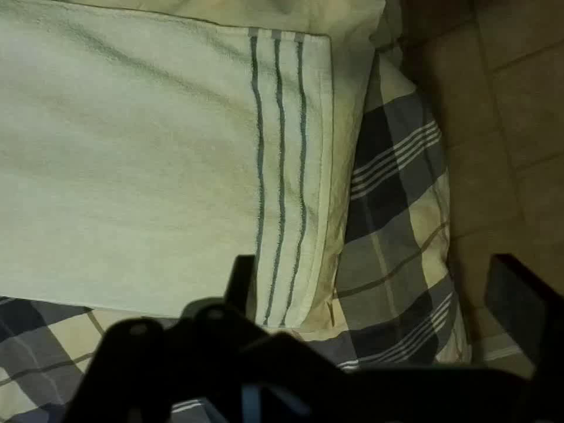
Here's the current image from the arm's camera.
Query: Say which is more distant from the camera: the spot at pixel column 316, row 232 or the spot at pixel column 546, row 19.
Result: the spot at pixel column 546, row 19
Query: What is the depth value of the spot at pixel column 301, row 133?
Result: 463mm
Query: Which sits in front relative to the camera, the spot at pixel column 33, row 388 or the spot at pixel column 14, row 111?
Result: the spot at pixel column 14, row 111
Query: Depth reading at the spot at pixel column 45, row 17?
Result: 434mm
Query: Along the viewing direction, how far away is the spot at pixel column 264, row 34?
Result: 436mm
